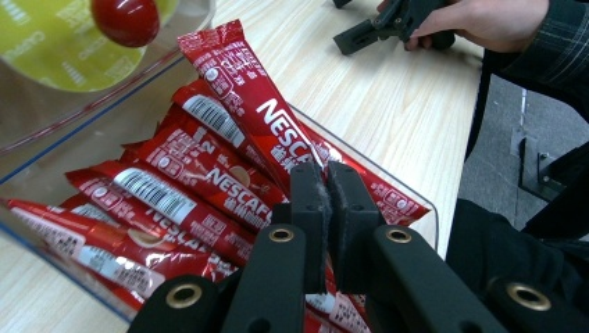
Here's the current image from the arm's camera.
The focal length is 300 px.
the red knob at (127, 18) distance to camera = 3.2 inches.
point (97, 243) distance to camera = 4.1 inches.
point (421, 315) distance to camera = 1.9 inches.
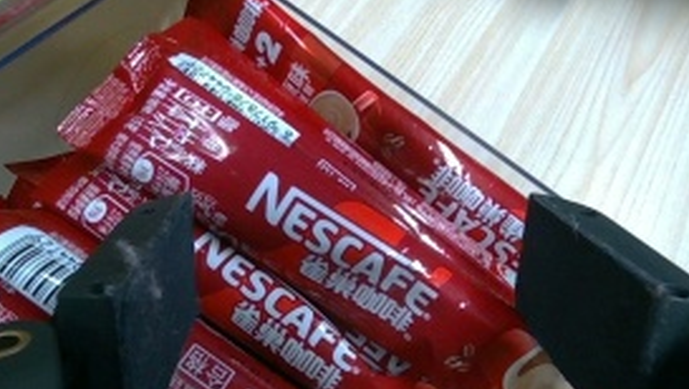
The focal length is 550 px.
point (311, 347) distance to camera = 4.0 inches.
point (594, 231) distance to camera = 3.2 inches.
point (427, 218) distance to camera = 4.6 inches.
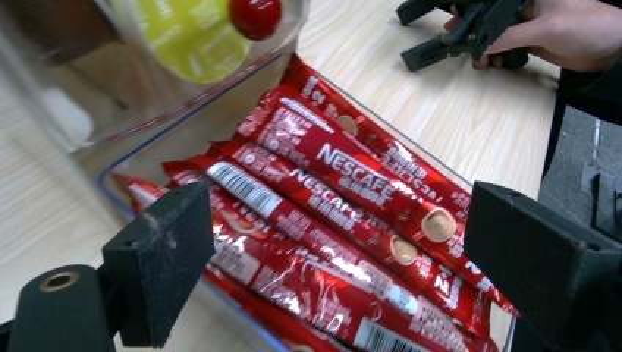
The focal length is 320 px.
the red foil coffee sticks at (345, 220) distance to camera = 5.8 inches.
point (267, 248) distance to camera = 4.8 inches.
point (71, 195) distance to camera = 7.9 inches.
